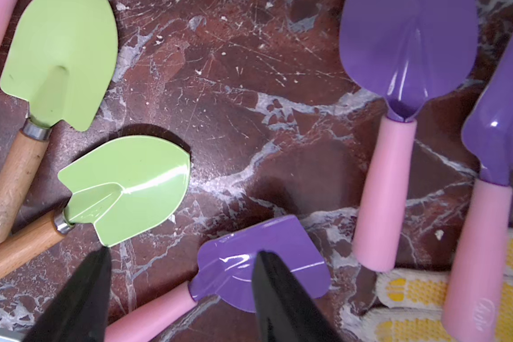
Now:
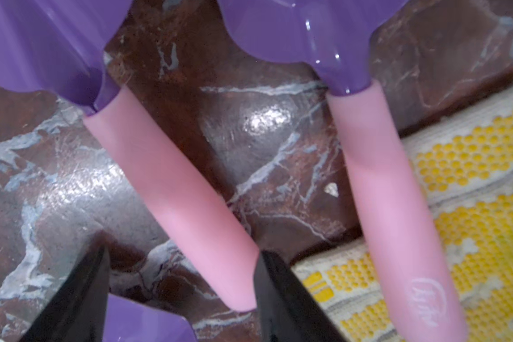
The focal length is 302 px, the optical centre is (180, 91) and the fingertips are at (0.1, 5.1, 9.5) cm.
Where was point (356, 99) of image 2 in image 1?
[498, 189]
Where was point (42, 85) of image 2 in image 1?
[392, 96]
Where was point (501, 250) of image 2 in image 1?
[510, 322]
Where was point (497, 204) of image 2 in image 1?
out of view
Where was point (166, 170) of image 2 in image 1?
[404, 171]
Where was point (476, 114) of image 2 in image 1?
out of view
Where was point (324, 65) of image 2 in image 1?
[486, 164]
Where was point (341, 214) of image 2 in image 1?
[434, 252]
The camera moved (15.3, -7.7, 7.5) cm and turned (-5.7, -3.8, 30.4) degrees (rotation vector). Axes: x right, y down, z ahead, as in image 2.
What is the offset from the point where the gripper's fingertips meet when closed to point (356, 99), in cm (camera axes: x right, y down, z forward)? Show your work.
In image 1: (498, 189)
Lens distortion: small
With the camera's turn undone = (498, 189) rotated by (5.7, 3.8, -30.4) degrees = (542, -27)
Shift in x = 542 - 356 = 186 px
Pixels from centre = 542 - 180 = 362 px
Depth = (focal length * move right - pixels from centre * move ahead) / shift = (302 * 15.3 - 362 * 7.5) / 186 = (4620.6 - 2715) / 186 = 1905.6 / 186 = 10.2 cm
Right of the camera = (x - centre x) * depth / focal length = (356 - 180) * 10.2 / 302 = 5.9 cm
Down from the camera = (y - centre y) * depth / focal length = (99 - 91) * 10.2 / 302 = 0.3 cm
Offset = (right, down, depth) - fingertips = (5.9, 0.3, 10.2) - (0.1, 5.1, 9.5) = (5.8, -4.8, 0.7) cm
Would closing now pinch that exact spot? no
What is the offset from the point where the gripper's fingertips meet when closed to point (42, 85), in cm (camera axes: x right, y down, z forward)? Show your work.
In image 1: (392, 96)
Lens distortion: small
With the camera's turn undone = (392, 96) rotated by (5.7, 3.8, -30.4) degrees = (391, -55)
Shift in x = 391 - 42 = 349 px
Pixels from centre = 391 - 180 = 211 px
Depth = (focal length * move right - pixels from centre * move ahead) / shift = (302 * 15.3 - 211 * 7.5) / 349 = (4620.6 - 1582.5) / 349 = 3038.1 / 349 = 8.7 cm
Right of the camera = (x - centre x) * depth / focal length = (42 - 180) * 8.7 / 302 = -4.0 cm
Down from the camera = (y - centre y) * depth / focal length = (85 - 91) * 8.7 / 302 = -0.2 cm
Offset = (right, down, depth) - fingertips = (-4.0, -0.2, 8.7) - (0.1, 5.1, 9.5) = (-4.1, -5.3, -0.8) cm
Would closing now pinch that exact spot? no
